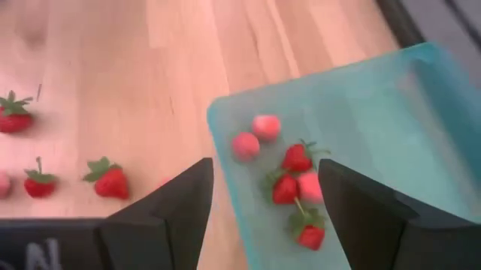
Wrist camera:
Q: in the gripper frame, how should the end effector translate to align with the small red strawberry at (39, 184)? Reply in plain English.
9 inches left and 3 inches down, roughly.
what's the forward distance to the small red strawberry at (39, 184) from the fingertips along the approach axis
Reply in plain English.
5 inches along the approach axis.
